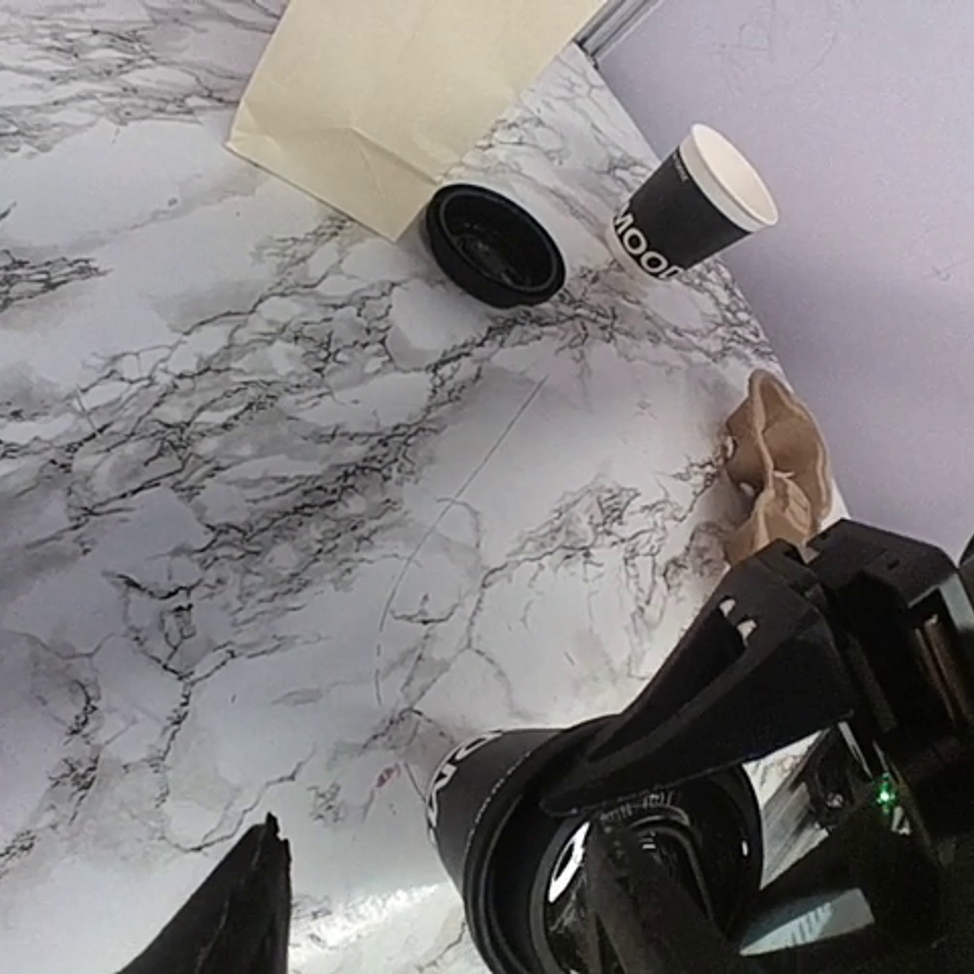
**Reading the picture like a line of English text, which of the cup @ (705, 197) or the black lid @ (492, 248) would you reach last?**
The cup.

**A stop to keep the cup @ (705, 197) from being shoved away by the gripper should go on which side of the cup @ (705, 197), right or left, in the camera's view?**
Right.

